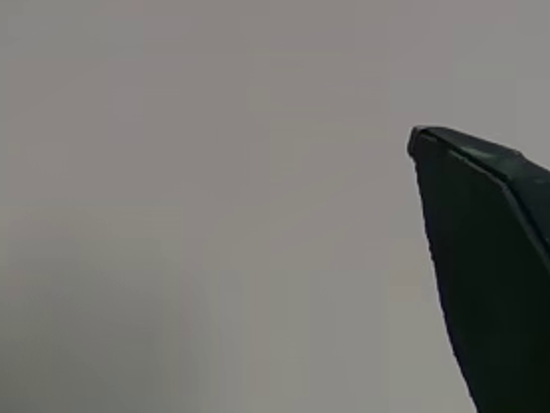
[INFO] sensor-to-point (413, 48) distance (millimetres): 386
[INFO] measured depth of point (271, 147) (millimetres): 329
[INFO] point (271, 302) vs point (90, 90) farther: point (90, 90)
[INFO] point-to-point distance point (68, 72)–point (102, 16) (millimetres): 43
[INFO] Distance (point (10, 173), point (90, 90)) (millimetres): 57
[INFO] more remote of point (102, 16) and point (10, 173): point (102, 16)
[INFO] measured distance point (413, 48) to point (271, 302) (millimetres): 165
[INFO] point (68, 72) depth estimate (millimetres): 336
